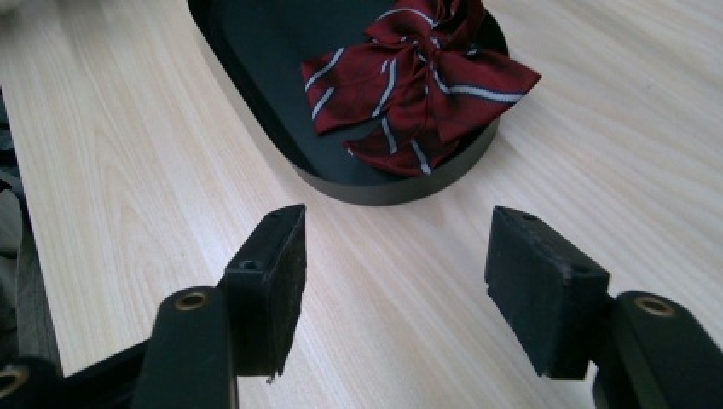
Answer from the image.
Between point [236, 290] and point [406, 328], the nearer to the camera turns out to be point [236, 290].
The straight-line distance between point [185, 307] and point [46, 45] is 438 millimeters.
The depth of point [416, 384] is 185 millimeters.
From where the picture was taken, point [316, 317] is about 207 millimeters away.
